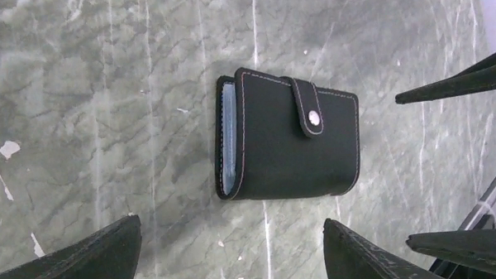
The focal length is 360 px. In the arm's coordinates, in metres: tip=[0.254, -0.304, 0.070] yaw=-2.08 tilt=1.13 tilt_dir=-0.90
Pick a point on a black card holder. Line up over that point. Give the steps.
Black card holder: at (293, 140)
Going straight down, the gripper lands at: (167, 222)
Gap right in the image ≈ 0.066 m
Gap up in the image ≈ 0.050 m
Image right, in the arm's axes = (cos(yaw), sin(yaw)) = (cos(-2.08), sin(-2.08)) = (-0.487, -0.873)
Image up, in the arm's axes = (-sin(yaw), cos(yaw)) = (0.873, -0.487)
Move = gap right · image right + gap up · image up = 0.066 · (-0.487, -0.873) + 0.050 · (0.873, -0.487) = (0.012, -0.082) m
Goal = tip + move = (0.254, -0.304) + (0.012, -0.082) = (0.266, -0.386) m
Length of the move = √(0.012² + (-0.082)²) = 0.083 m
Already lined up (within 0.02 m)? 0.083 ≥ 0.02, so no
